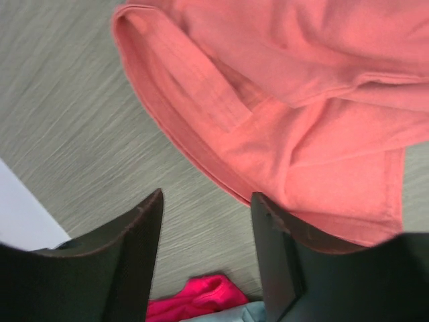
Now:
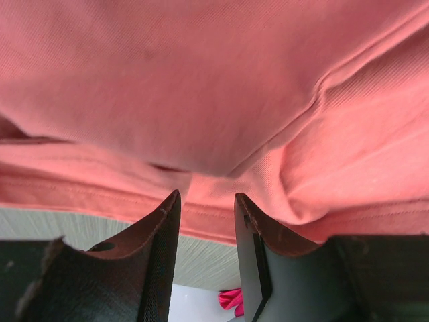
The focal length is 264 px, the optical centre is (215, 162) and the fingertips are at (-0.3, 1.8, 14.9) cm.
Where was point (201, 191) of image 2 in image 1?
[229, 145]
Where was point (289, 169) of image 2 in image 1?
[301, 148]
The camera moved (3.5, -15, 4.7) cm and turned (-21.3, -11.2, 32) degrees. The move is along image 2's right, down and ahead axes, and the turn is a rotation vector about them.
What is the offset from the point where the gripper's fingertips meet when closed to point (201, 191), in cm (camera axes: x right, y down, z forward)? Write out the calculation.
Same point in image 1: (229, 145)
Lens distortion: small
Without the rotation = (229, 145) rotated by (21.3, 11.2, -32) degrees = (242, 21)
Shift in y = 21 − 191 = -170 px
Pixels from centre = 21 − 162 = -141 px
Depth = (focal length × move down − pixels from centre × move ahead) ÷ shift = (264 × (-15) − (-141) × 4.7) ÷ (-170) = (-3960 − (-662.7)) ÷ (-170) = -3297.3 ÷ (-170) = 19.4 cm
Right of the camera = (x − centre x) × depth ÷ focal length = (201 − 215) × 19.4 ÷ 264 = -1.0 cm
Down from the camera = (y − centre y) × depth ÷ focal length = (191 − 162) × 19.4 ÷ 264 = 2.1 cm
Offset = (right, down, depth) − fingertips = (-1.0, 2.1, 19.4) − (-0.3, 1.8, 14.9) = (-0.7, 0.3, 4.5) cm
Would the fingertips close on that exact spot? no
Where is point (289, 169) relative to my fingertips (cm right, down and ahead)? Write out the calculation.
Same point in image 1: (301, 148)
Lens distortion: small
Without the rotation = (301, 148) rotated by (21.3, 11.2, -32) degrees = (320, -31)
Shift in y = -31 − 169 = -200 px
Pixels from centre = -31 − 162 = -193 px
Depth = (focal length × move down − pixels from centre × move ahead) ÷ shift = (264 × (-15) − (-193) × 4.7) ÷ (-200) = (-3960 − (-907.1)) ÷ (-200) = -3052.9 ÷ (-200) = 15.3 cm
Right of the camera = (x − centre x) × depth ÷ focal length = (289 − 215) × 15.3 ÷ 264 = 4.3 cm
Down from the camera = (y − centre y) × depth ÷ focal length = (169 − 162) × 15.3 ÷ 264 = 0.4 cm
Offset = (right, down, depth) − fingertips = (4.3, 0.4, 15.3) − (-0.3, 1.8, 14.9) = (4.6, -1.4, 0.4) cm
Would the fingertips close on that exact spot? maybe
